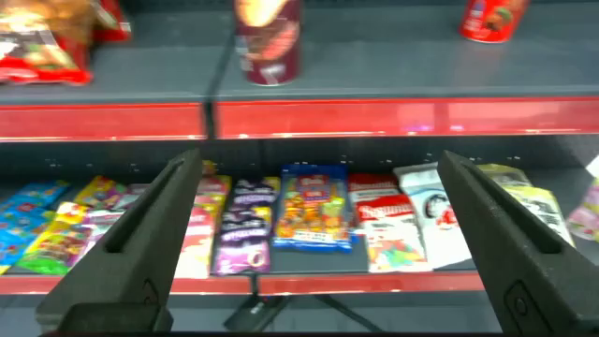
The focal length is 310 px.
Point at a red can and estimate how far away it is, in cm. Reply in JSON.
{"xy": [267, 17], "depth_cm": 28.8}
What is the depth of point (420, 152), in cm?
77.3
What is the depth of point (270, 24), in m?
0.294
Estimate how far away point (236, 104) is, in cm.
32.0
